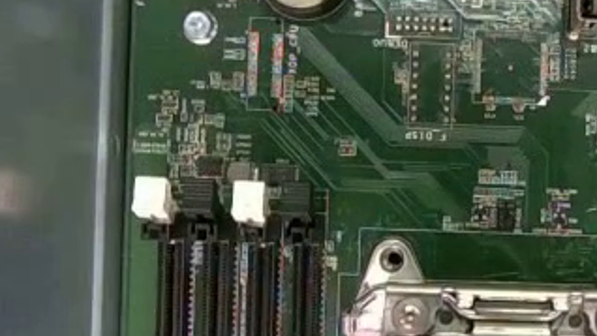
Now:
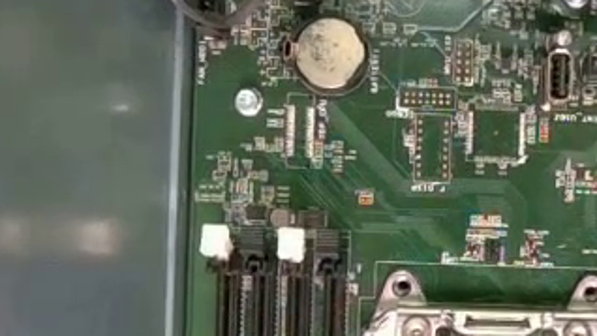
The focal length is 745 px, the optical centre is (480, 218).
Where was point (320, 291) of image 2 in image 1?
[289, 265]
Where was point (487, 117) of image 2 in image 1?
[499, 47]
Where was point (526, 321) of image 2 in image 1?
[549, 303]
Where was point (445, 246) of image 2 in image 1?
[447, 209]
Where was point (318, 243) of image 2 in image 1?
[286, 202]
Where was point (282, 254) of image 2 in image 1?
[239, 215]
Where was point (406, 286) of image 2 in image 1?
[398, 259]
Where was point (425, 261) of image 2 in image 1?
[421, 228]
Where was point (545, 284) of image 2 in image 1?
[572, 257]
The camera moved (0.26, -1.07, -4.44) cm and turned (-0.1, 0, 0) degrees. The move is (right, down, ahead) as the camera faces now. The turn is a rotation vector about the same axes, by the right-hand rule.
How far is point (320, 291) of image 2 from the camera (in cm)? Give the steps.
Match in image 1: (289, 265)
Lens distortion: small
Without the rotation = (289, 265) rotated by (0.1, 0, 0) degrees = (289, 264)
Parallax in x = 289 - 320 = -31 px
Pixels from centre = 289 - 480 = -191 px
Depth = (focal length * move right - pixels from centre * move ahead) / parallax = (745 * 0.26 - (-191) * (-4.44)) / (-31) = (193.7 - 848.04) / (-31) = -654.34 / (-31) = 21.1 cm
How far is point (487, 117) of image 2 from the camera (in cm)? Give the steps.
Match in image 1: (499, 47)
Lens distortion: small
Without the rotation = (499, 47) rotated by (0.1, 0, 0) degrees = (499, 46)
Parallax in y = 46 - 117 = -71 px
Pixels from centre = 46 - 218 = -172 px
Depth = (focal length * move down - pixels from centre * move ahead) / parallax = (745 * (-1.07) - (-172) * (-4.44)) / (-71) = (-797.15 - 763.68) / (-71) = -1560.83 / (-71) = 22.0 cm
